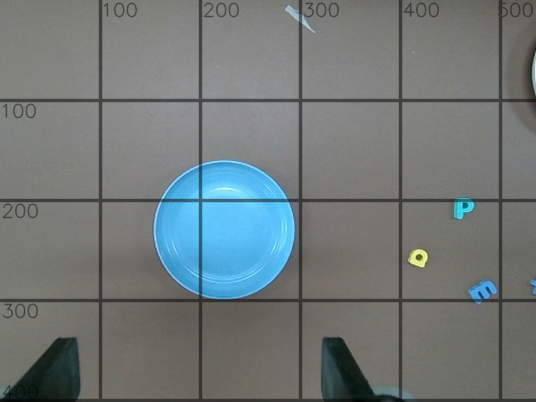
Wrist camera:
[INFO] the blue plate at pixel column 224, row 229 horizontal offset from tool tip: right 0.5 centimetres
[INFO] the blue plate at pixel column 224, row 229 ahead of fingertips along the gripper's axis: 43.2 centimetres
